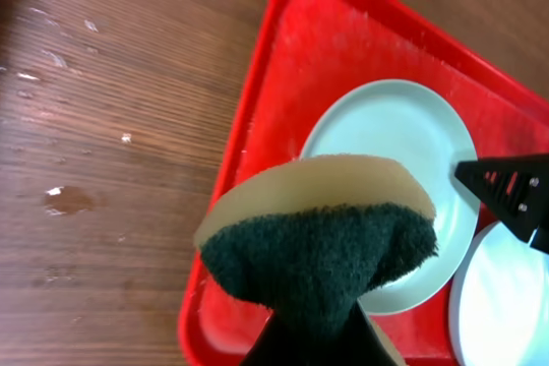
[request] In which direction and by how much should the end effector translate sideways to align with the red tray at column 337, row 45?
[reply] right 0.012 m
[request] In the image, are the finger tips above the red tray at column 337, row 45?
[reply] no
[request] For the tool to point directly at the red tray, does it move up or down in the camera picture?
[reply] up
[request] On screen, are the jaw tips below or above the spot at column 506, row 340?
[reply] above
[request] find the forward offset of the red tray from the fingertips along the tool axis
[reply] 0.202 m
